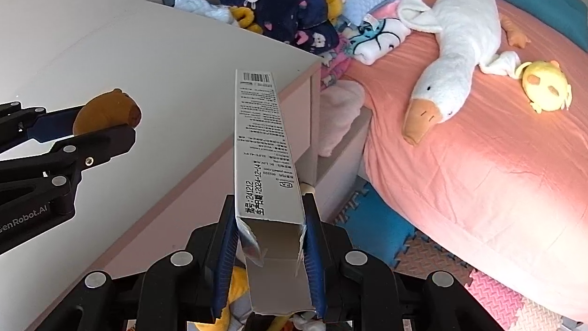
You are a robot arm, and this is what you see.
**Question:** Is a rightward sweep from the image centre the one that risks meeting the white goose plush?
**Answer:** yes

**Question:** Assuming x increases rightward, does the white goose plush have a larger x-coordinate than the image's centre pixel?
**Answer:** yes

